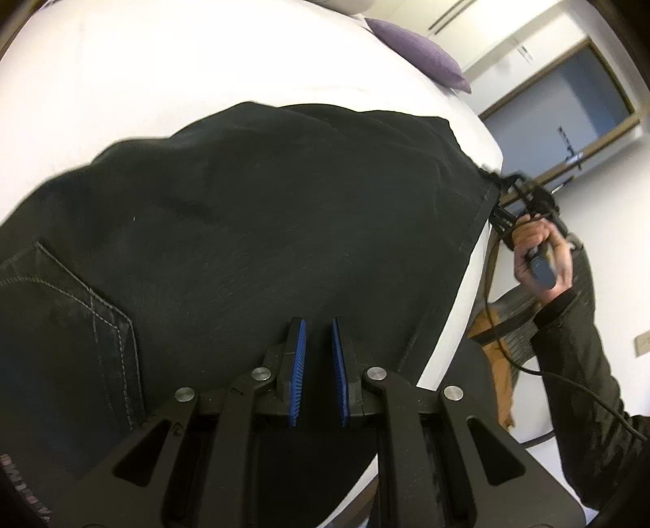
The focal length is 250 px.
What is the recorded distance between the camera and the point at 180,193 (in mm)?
112

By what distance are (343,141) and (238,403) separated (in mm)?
185

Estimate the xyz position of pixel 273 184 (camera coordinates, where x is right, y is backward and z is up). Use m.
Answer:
(-0.029, -0.142, 0.046)

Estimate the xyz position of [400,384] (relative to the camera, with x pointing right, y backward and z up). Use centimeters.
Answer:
(2.6, -7.2, -4.0)

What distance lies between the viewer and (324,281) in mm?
136

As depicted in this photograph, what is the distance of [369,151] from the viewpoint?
188 mm

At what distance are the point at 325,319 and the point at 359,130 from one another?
0.159 m

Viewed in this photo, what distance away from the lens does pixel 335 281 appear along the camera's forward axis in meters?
0.139

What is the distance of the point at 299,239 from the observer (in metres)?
0.138

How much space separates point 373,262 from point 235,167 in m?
0.102

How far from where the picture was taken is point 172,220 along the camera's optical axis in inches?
4.27

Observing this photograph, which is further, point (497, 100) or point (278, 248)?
point (497, 100)

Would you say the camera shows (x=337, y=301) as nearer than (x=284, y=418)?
No

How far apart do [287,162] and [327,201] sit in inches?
1.44

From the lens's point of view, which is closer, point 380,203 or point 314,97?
point 380,203

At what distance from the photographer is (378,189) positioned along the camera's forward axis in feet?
0.584

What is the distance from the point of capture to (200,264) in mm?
111
